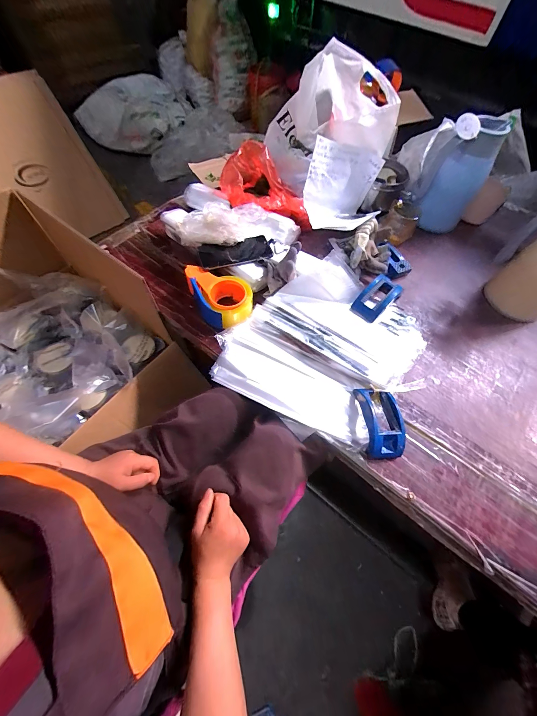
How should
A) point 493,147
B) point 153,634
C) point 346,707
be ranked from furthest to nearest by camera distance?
point 346,707 > point 493,147 > point 153,634

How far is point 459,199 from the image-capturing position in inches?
27.15

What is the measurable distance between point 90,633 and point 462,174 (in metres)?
0.978

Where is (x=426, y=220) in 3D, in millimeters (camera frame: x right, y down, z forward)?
(432, -377, 741)

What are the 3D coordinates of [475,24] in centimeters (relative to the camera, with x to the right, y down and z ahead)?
(85.4, -137.2, 111.2)

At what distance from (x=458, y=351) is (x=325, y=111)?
2.333 feet

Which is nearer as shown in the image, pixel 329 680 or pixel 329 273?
pixel 329 273

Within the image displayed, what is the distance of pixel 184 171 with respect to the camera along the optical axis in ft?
7.649

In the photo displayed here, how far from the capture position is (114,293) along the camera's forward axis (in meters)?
0.848

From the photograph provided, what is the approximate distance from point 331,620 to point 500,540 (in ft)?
2.510

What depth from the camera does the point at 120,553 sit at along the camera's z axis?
0.233m

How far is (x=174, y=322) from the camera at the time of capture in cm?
62.4

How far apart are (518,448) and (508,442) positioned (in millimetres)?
18

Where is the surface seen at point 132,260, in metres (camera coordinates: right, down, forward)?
(-0.351, -0.253, 0.698)

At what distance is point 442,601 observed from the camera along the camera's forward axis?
0.819 metres

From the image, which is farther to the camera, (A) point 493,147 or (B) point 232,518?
(A) point 493,147

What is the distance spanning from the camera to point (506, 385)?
55.8 centimetres

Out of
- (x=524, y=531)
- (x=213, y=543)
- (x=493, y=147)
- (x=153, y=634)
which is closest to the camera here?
(x=153, y=634)

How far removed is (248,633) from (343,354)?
999mm

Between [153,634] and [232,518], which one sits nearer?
[153,634]

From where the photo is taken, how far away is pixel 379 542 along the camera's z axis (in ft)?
3.088

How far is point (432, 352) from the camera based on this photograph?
58.6cm

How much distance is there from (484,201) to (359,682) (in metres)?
1.477
